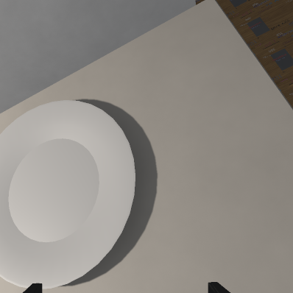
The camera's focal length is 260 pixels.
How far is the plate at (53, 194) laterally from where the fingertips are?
9.0 centimetres left
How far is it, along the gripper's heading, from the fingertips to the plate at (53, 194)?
20.8 centimetres
